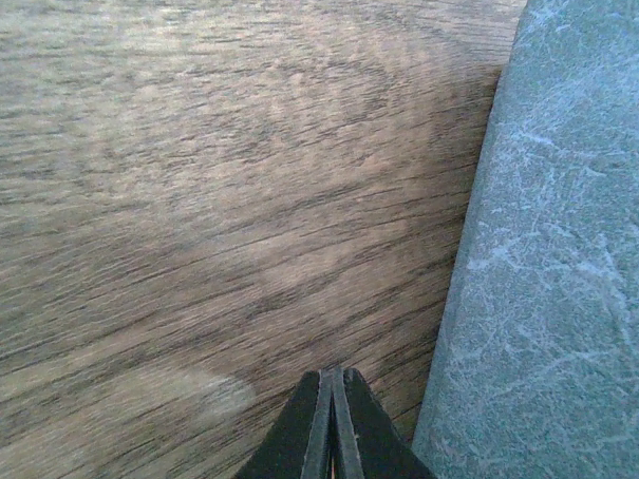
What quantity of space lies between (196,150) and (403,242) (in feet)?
0.183

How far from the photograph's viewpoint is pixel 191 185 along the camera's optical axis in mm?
81

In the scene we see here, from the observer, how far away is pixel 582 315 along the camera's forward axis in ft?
0.225

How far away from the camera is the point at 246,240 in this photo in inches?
3.42

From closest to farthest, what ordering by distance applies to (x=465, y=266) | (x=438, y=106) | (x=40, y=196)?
(x=40, y=196) → (x=465, y=266) → (x=438, y=106)

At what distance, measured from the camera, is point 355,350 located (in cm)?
10.2

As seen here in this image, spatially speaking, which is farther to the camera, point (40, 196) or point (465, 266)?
point (465, 266)

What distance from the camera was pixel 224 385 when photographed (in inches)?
3.40

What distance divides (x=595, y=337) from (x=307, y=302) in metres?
0.056

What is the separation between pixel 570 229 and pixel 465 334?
0.029m

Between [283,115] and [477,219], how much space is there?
0.048m

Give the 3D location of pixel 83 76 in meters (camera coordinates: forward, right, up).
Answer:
(0.071, -0.040, 0.028)

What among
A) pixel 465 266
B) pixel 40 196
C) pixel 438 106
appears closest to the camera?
pixel 40 196

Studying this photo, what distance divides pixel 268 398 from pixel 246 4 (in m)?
0.083

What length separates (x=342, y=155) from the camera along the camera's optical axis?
0.097 metres

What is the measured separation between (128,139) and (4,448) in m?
0.056

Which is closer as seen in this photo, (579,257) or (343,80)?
(579,257)

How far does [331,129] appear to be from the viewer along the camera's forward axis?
9.5 cm

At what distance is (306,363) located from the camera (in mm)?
96

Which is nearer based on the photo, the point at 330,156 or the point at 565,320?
the point at 565,320

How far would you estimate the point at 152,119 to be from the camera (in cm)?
7.7

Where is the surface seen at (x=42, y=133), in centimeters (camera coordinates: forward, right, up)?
(6.9, -4.6, 1.8)

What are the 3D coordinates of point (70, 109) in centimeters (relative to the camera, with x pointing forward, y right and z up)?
(7.1, -4.2, 2.2)
